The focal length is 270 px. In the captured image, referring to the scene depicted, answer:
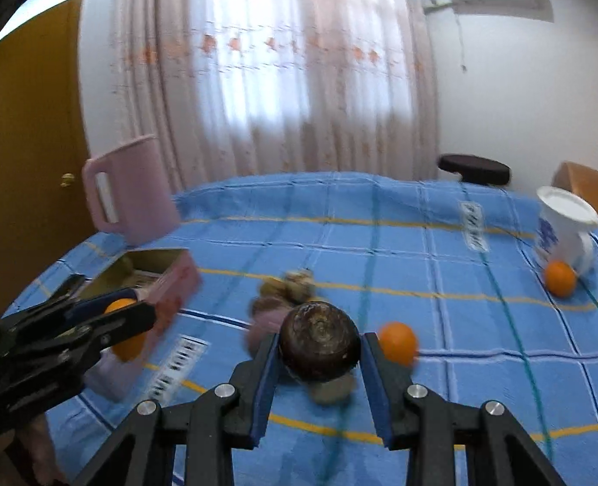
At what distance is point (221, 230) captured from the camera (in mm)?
476

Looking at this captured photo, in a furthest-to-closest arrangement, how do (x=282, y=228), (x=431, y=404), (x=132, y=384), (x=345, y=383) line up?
(x=282, y=228), (x=132, y=384), (x=345, y=383), (x=431, y=404)

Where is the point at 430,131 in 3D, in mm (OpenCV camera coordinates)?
(1146, -1037, 2036)

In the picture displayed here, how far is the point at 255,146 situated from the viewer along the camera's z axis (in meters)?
1.314

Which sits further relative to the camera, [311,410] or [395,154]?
[395,154]

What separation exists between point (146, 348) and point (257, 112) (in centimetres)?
128.6

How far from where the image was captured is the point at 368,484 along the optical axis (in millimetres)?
103

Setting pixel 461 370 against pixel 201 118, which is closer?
pixel 461 370

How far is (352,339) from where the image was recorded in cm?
11.1

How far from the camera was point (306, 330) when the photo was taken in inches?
4.45

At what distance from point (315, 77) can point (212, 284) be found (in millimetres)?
1376

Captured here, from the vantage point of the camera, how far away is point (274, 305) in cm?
23.1

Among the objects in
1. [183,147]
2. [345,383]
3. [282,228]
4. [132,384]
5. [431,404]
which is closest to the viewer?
[431,404]

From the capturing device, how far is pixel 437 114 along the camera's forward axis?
2.023 m

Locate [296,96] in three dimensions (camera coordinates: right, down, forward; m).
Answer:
(-0.028, -0.806, 1.304)

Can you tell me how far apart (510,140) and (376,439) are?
2.539m

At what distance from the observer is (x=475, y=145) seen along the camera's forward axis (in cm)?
191.9

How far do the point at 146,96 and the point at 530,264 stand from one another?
1265 mm

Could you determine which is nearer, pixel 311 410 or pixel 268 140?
pixel 311 410

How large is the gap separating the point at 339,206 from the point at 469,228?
8.38 inches

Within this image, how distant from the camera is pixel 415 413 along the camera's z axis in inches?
2.39

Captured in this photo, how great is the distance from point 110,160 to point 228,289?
15.04 inches

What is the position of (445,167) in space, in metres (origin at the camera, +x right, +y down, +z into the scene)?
(1.094, -0.603, 1.759)
